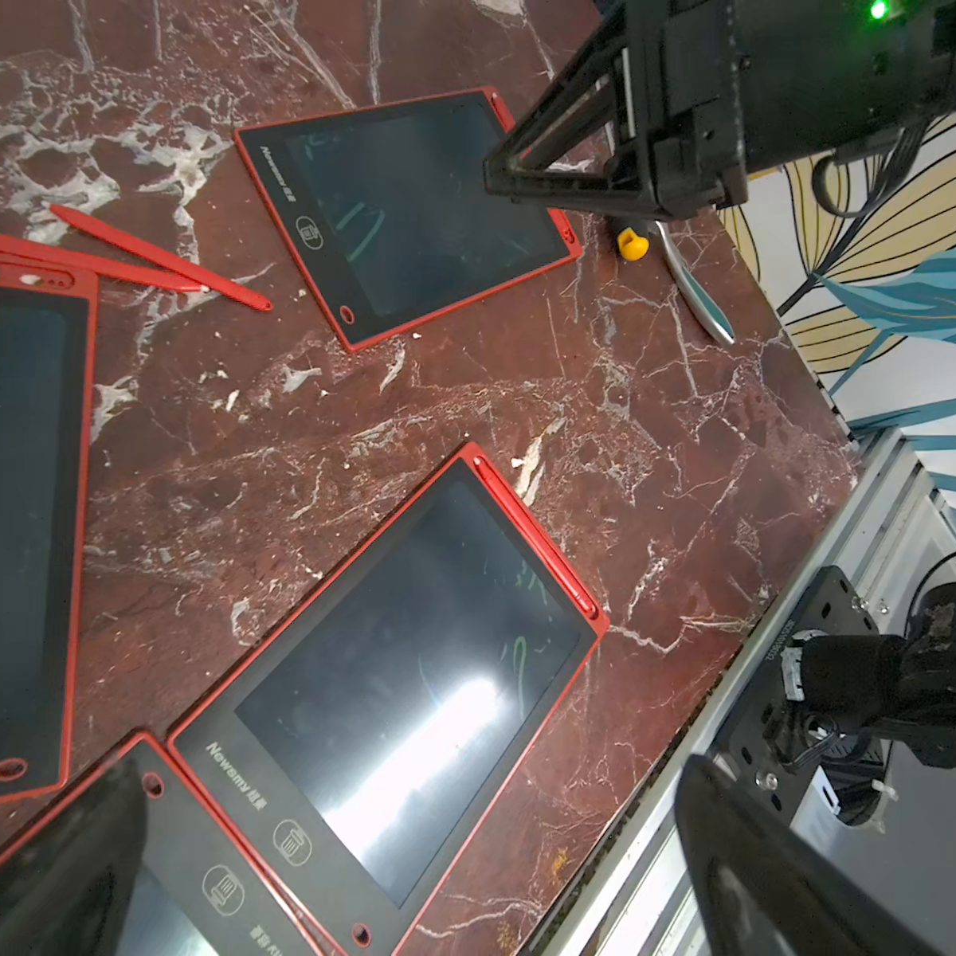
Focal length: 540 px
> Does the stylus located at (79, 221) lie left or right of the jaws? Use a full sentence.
The lateral correction needed for the stylus located at (79, 221) is to the left.
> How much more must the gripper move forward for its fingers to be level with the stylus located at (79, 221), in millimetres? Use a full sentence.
Measured along the approach axis, the fingertips are short of the stylus located at (79, 221) by 237mm.
